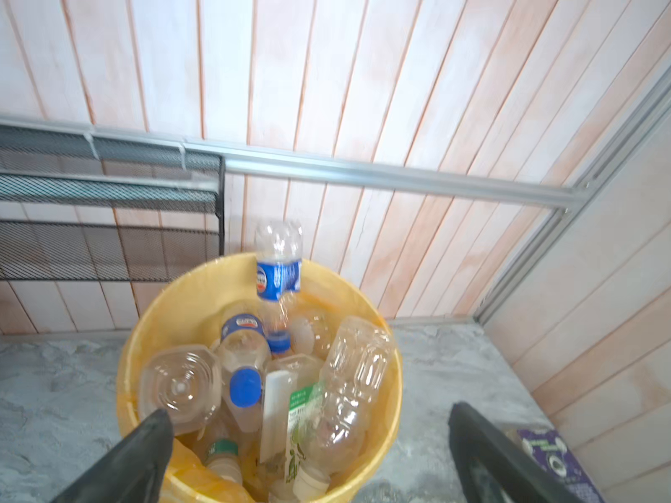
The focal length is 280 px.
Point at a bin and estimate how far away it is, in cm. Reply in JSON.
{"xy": [180, 318], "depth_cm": 33.9}
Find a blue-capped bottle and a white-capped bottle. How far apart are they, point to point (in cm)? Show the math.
Blue-capped bottle: at (278, 238), depth: about 35.3 cm
White-capped bottle: at (180, 378), depth: about 23.2 cm
Difference across the image: about 13.3 cm
Depth difference = 35.3 - 23.2 = 12.1 cm
Straight-line distance = sqrt(difference across the image^2 + depth difference^2) = sqrt(13.3^2 + 12.1^2) = 18.0 cm
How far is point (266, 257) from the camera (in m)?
0.357
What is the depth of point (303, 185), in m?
0.506
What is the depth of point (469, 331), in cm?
77.7
